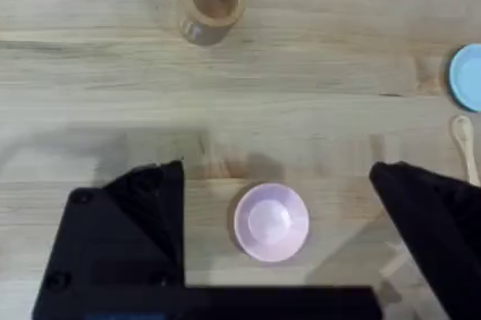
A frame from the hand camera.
i wonder if the pink plate at 272,216 is wider than 200 mm
(yes/no)
=> no
If you stretched a string from the brown container at 212,6 straight to the light blue plate at 479,74, how long would it be?
=> roughly 325 mm
i need the depth for the pink plate at 272,216
=> roughly 428 mm
Say how far the pink plate at 272,216 is from the wooden spoon at 462,126.
=> roughly 252 mm
How much distance separates the camera from the brown container?
=> roughly 421 mm
